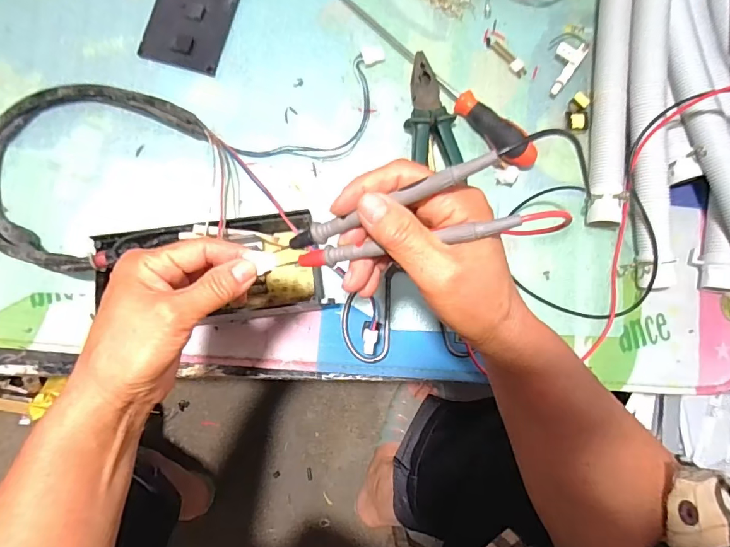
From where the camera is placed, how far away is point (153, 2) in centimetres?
48.5

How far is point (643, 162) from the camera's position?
1.445 feet

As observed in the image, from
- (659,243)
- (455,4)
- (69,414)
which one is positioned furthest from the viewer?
(455,4)

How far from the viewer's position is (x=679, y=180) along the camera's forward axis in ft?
1.470

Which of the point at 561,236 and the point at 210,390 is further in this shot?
the point at 210,390

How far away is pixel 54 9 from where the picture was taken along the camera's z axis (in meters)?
0.491

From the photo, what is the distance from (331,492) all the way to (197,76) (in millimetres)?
621

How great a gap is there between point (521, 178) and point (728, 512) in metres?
0.330

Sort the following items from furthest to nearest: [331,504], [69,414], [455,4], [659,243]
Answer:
[331,504] → [455,4] → [659,243] → [69,414]

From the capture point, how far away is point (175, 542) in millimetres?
704

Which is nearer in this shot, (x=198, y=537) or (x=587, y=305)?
(x=587, y=305)

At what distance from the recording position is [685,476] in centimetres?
23.6

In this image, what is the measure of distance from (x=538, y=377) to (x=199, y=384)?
627 millimetres

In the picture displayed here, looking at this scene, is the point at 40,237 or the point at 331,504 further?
the point at 331,504

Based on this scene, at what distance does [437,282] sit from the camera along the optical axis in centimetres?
22.4

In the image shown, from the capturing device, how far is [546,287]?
0.459m

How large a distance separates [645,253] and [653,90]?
16.2 centimetres

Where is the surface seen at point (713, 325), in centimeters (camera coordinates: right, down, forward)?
(37.4, 5.6, 46.4)

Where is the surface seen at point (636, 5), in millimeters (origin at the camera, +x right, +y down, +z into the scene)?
(276, -272, 441)

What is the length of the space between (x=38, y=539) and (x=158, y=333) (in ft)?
0.396

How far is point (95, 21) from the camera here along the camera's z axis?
0.487 meters

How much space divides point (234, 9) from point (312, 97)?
0.134m

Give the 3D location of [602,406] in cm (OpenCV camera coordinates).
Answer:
(14.3, 8.0, 26.1)
